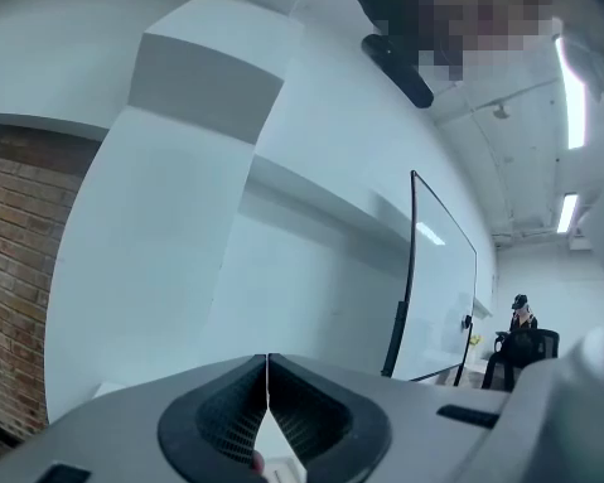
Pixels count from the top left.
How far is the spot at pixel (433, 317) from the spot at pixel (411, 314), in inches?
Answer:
9.0 in
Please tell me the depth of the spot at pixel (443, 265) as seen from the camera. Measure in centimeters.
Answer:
86.9 cm
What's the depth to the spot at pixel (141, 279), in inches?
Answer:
12.7 in
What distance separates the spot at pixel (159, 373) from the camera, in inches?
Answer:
11.9 in
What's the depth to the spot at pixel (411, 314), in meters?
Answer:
0.652 m
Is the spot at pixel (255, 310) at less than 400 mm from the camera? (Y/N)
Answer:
N
